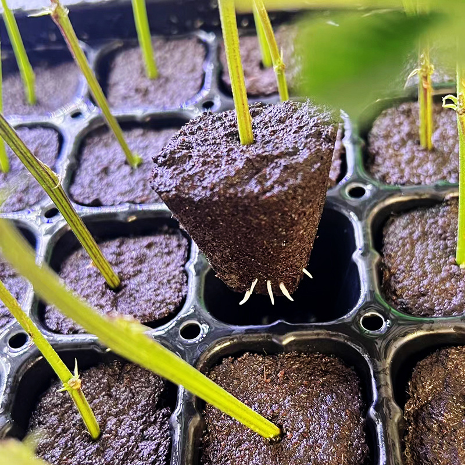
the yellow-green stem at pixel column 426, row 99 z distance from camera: 23.4 centimeters
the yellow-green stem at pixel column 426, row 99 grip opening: 0.4 centimeters
